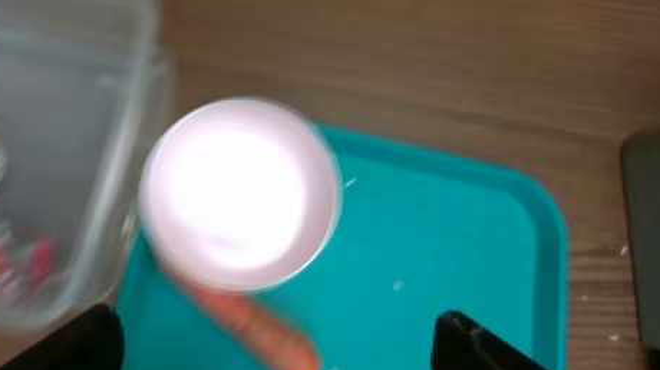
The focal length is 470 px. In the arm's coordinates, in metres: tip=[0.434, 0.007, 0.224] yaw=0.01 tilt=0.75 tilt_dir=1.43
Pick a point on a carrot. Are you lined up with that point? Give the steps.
Carrot: at (270, 337)
Going straight down, the gripper lands at: (231, 311)
Gap right in the picture ≈ 0.024 m
Gap up in the picture ≈ -0.015 m
Picture right, in the arm's axes = (cos(yaw), sin(yaw)) = (cos(0.01), sin(0.01)) = (1.000, 0.010)
Picture up, in the arm's axes = (-sin(yaw), cos(yaw)) = (-0.010, 1.000)
Move = gap right · picture right + gap up · picture up = 0.024 · (1.000, 0.010) + (-0.015) · (-0.010, 1.000) = (0.024, -0.015) m
Target = tip + move = (0.434, 0.007) + (0.024, -0.015) = (0.458, -0.008) m
Distance to move = √(0.024² + (-0.015)²) = 0.028 m
Lined up (within 0.02 m)? 0.028 ≥ 0.02, so no
